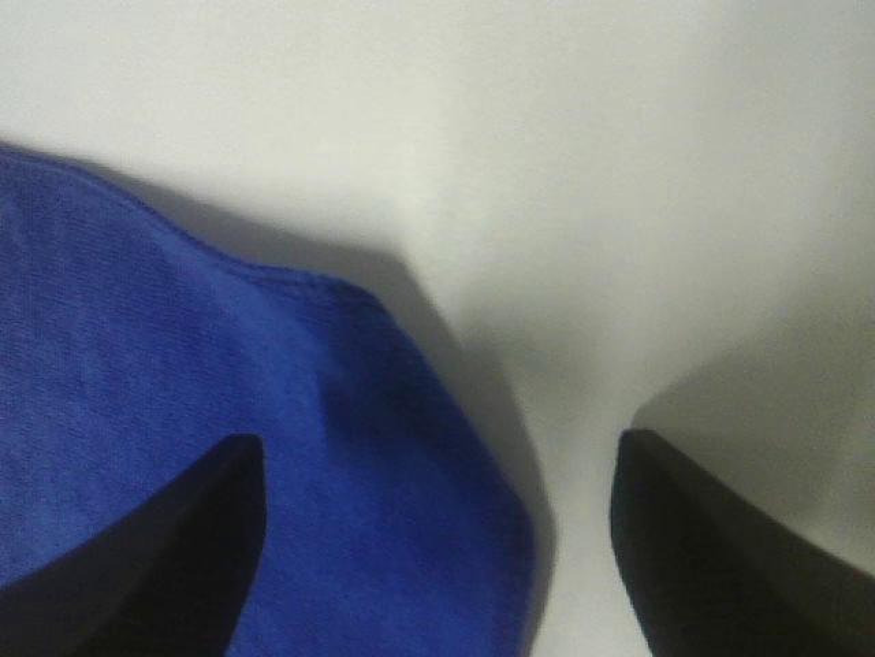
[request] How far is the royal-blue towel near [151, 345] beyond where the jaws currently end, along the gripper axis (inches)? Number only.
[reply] 1.8
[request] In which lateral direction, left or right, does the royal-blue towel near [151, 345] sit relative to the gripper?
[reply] left
